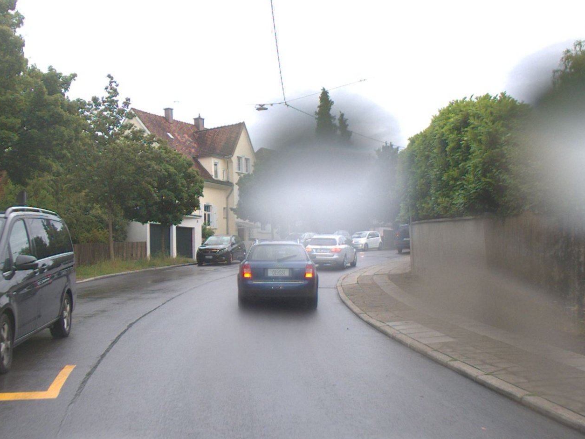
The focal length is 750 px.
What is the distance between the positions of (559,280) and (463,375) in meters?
3.90

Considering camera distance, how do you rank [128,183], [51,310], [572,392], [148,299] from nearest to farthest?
[572,392], [51,310], [148,299], [128,183]

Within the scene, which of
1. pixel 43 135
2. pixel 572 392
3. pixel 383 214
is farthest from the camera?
pixel 383 214

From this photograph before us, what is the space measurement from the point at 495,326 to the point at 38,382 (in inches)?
288

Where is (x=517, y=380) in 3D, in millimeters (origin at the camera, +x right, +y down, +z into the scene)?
(2327, 1598, 7973)

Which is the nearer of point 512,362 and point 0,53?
point 512,362

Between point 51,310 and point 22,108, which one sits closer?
point 51,310

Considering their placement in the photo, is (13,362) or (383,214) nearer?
(13,362)

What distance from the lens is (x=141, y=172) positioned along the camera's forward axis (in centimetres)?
3253

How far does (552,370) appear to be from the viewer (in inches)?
333

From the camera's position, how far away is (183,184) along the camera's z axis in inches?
1455

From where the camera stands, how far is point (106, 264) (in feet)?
103

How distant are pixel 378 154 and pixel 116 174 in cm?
3975

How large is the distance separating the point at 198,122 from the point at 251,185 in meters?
13.6

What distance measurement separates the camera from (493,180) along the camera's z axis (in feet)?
45.1

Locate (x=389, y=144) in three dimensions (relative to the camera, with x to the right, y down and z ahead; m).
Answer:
(8.66, -6.40, 68.17)

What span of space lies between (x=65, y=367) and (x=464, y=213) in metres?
10.0

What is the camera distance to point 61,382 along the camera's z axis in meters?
7.84

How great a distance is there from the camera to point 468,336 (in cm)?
1109

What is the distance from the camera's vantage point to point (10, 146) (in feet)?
65.2

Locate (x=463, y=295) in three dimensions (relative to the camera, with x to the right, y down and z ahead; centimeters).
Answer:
(372, 159, 1673)

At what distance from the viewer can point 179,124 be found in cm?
6091

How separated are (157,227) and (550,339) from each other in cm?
3682
